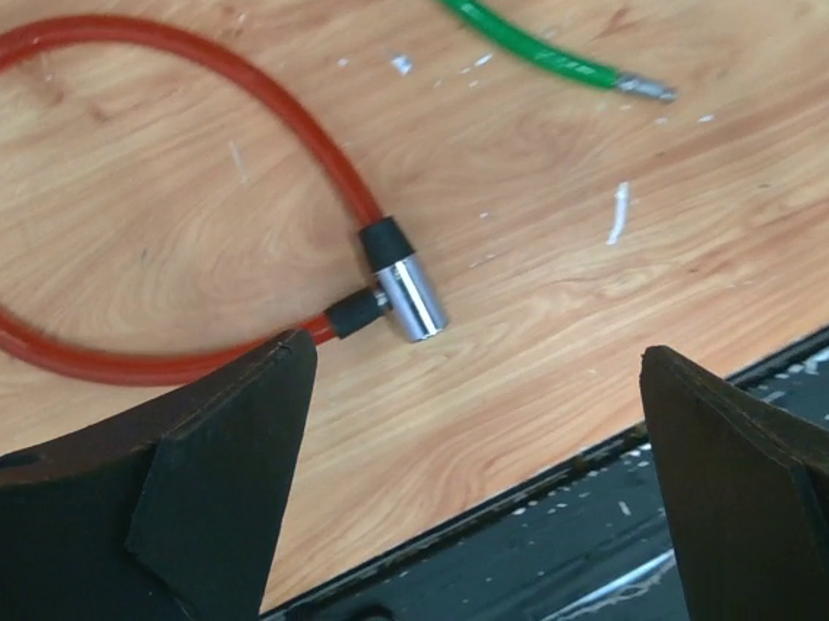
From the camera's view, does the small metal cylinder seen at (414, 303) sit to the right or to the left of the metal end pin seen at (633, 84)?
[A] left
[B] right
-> [A] left
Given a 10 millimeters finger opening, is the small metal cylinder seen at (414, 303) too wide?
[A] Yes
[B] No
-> [A] Yes
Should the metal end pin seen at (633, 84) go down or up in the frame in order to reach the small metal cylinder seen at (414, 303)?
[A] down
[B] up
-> [A] down
